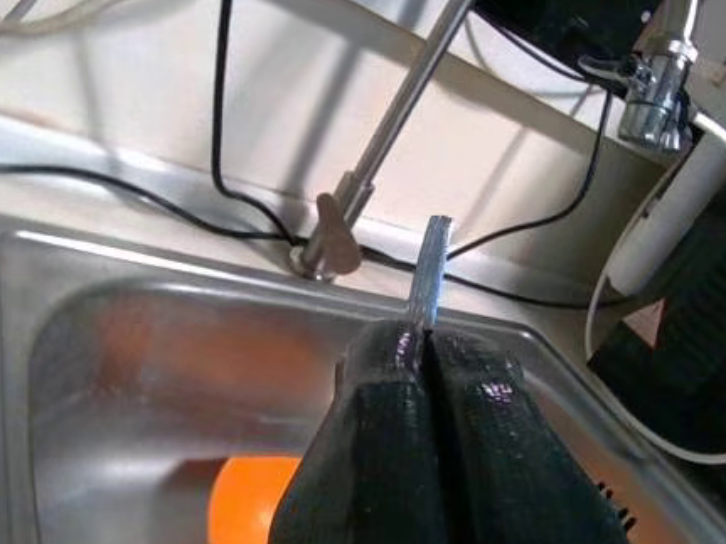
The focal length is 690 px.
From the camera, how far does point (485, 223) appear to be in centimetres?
72.1

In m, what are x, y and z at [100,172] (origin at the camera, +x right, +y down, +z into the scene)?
(-0.195, -0.073, 0.507)

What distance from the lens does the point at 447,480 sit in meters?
0.07

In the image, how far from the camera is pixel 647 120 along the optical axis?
1.153 feet

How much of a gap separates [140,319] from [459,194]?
35.1 centimetres

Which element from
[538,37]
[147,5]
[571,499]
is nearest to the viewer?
[571,499]

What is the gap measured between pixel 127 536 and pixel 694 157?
0.60 m

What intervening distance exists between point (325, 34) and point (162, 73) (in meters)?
0.13

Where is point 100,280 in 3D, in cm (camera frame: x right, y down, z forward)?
(-16.5, 0.6, 42.7)

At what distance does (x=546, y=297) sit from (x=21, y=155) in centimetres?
56.7

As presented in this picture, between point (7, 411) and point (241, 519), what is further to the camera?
point (241, 519)

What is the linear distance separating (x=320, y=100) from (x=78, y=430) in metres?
0.31

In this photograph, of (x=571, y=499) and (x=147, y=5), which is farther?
(x=147, y=5)

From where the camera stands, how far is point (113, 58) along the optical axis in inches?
18.69

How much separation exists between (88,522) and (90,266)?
0.18 meters

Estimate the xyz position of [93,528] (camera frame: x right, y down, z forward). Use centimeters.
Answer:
(-18.9, 18.0, 47.0)

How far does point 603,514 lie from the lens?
6.4cm

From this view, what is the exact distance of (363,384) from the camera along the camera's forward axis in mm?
73

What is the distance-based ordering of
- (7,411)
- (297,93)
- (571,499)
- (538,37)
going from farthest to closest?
1. (538,37)
2. (297,93)
3. (7,411)
4. (571,499)

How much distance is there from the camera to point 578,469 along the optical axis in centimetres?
6.9

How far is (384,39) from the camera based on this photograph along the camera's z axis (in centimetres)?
55.1

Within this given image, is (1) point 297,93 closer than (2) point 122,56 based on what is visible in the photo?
No

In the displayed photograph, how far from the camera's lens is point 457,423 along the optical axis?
70mm
